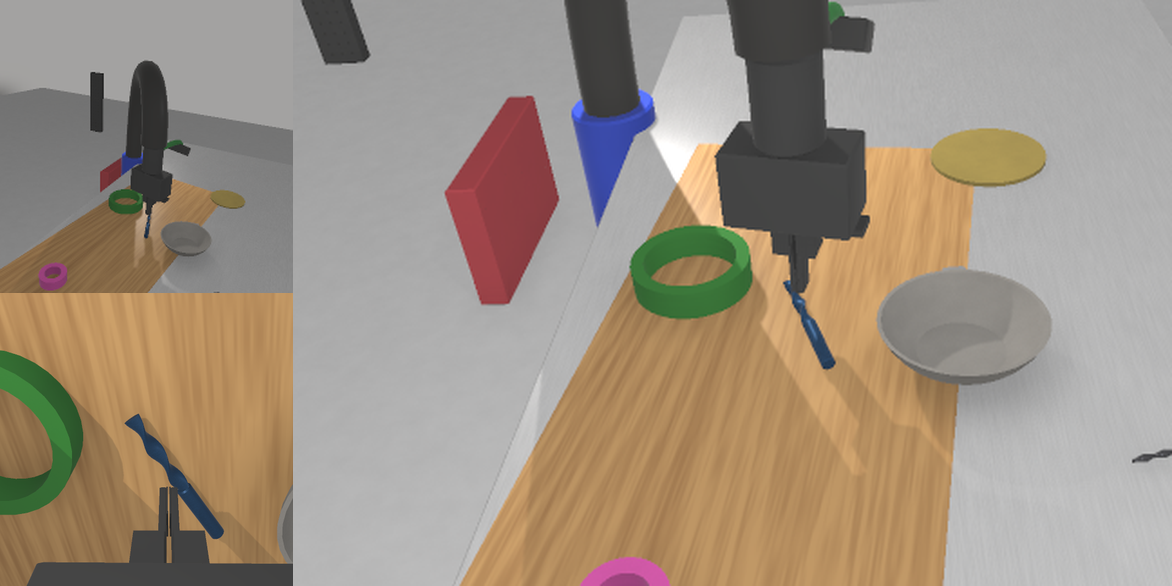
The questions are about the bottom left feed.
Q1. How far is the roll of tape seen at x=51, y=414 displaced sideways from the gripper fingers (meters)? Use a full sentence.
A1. With respect to the gripper tips, the lateral displacement of the roll of tape seen at x=51, y=414 is 0.062 meters left.

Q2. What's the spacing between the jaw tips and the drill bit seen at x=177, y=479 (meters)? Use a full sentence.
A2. The Euclidean distance from the gripper fingertips to the drill bit seen at x=177, y=479 is 0.024 meters.

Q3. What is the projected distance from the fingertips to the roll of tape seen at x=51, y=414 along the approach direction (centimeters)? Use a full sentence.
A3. Moving straight along its axis, the tool tip reaches the level of the roll of tape seen at x=51, y=414 after 0.8 centimeters.

